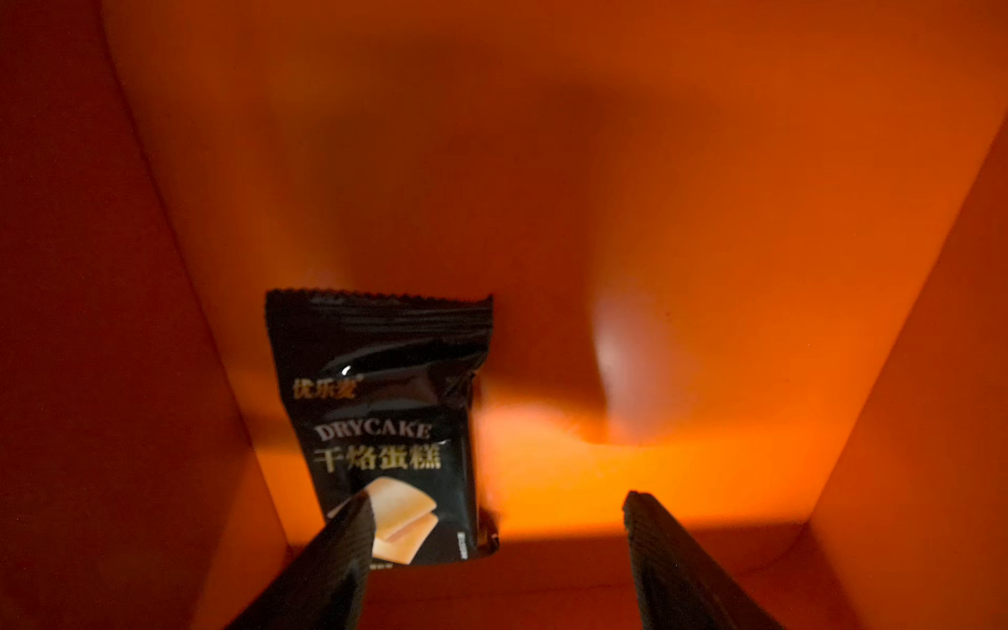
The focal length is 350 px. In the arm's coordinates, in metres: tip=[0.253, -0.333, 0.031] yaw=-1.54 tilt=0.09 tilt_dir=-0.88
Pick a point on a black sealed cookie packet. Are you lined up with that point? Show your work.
Black sealed cookie packet: at (381, 416)
Where the gripper would land: (496, 464)
Gap right in the image: about -0.027 m
Gap up in the image: about 0.030 m
Image right, in the arm's axes = (cos(yaw), sin(yaw)) = (cos(-1.54), sin(-1.54)) = (0.031, -1.000)
Image up, in the arm's axes = (-sin(yaw), cos(yaw)) = (1.000, 0.031)
Move = gap right * image right + gap up * image up = -0.027 * (0.031, -1.000) + 0.030 * (1.000, 0.031) = (0.029, 0.028) m
Target = tip + move = (0.253, -0.333) + (0.029, 0.028) = (0.282, -0.305) m
Length of the move = sqrt(0.029^2 + 0.028^2) = 0.040 m
Lined up (within 0.02 m)? 0.040 >= 0.02, so no
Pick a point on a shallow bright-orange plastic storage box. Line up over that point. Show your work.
Shallow bright-orange plastic storage box: at (82, 326)
Where the gripper would land: (496, 464)
Gap right in the image: about -0.069 m
Gap up in the image: about 0.059 m
Image right, in the arm's axes = (cos(yaw), sin(yaw)) = (cos(-1.54), sin(-1.54)) = (0.031, -1.000)
Image up, in the arm's axes = (-sin(yaw), cos(yaw)) = (1.000, 0.031)
Move = gap right * image right + gap up * image up = -0.069 * (0.031, -1.000) + 0.059 * (1.000, 0.031) = (0.057, 0.071) m
Target = tip + move = (0.253, -0.333) + (0.057, 0.071) = (0.310, -0.262) m
Length of the move = sqrt(0.057^2 + 0.071^2) = 0.091 m
Already lined up (within 0.02 m)? 0.091 >= 0.02, so no
